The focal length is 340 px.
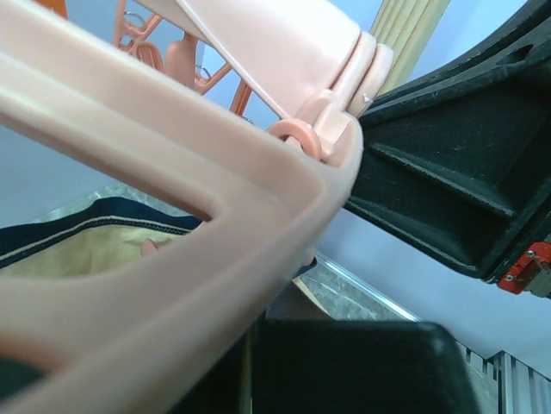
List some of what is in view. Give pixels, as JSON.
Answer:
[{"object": "hanger ring", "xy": [172, 172]}, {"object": "underwear", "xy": [77, 254]}]

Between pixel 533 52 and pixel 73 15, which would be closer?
pixel 533 52

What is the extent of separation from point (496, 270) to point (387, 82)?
0.22 metres

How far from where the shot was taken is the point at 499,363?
55.8 centimetres

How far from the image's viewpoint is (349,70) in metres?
0.10

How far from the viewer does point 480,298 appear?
0.54 m

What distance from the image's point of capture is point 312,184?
0.07 metres

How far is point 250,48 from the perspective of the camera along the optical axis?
0.343ft

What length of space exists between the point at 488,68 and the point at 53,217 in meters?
0.57

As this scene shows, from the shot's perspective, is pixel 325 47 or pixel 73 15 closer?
pixel 325 47

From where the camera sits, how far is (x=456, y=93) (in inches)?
3.78

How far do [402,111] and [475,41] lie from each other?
1.332 feet

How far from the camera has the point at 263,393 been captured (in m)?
0.03

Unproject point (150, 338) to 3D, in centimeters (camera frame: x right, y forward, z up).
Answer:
(-1.2, 3.3, -1.3)

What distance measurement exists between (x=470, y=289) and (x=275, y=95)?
56.5 cm

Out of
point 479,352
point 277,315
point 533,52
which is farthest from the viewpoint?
point 479,352

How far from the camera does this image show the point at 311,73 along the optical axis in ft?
0.35

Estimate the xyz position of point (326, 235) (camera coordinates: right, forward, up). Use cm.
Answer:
(9.9, 64.1, -4.9)
